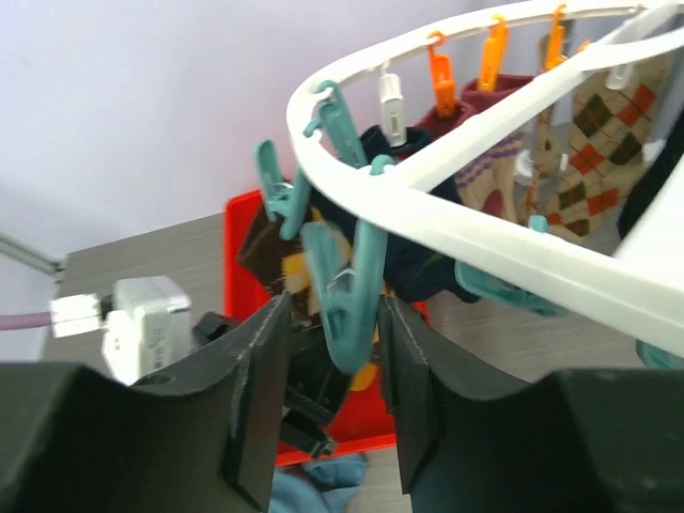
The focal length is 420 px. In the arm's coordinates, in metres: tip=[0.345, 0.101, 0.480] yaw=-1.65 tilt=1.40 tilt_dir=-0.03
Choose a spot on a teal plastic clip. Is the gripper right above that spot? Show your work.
Teal plastic clip: pixel (295, 198)
Where the gripper would land: (350, 323)
Gap right in the picture ~ -0.024 m
Gap up in the picture ~ 0.062 m
Picture right, in the arm's axes = (cos(yaw), sin(yaw)) = (cos(-1.65), sin(-1.65)) = (-0.079, -0.997)
Picture up, in the arm's axes = (-sin(yaw), cos(yaw)) = (0.997, -0.079)
Move = gap right * picture right + gap up * picture up = -0.024 * (-0.079, -0.997) + 0.062 * (0.997, -0.079) = (0.064, 0.019) m
Target = tip + move = (0.345, 0.101) + (0.064, 0.019) = (0.409, 0.120) m
Length of the move = sqrt(0.064**2 + 0.019**2) = 0.067 m
Lined up (within 0.02 m)? 0.067 >= 0.02, so no
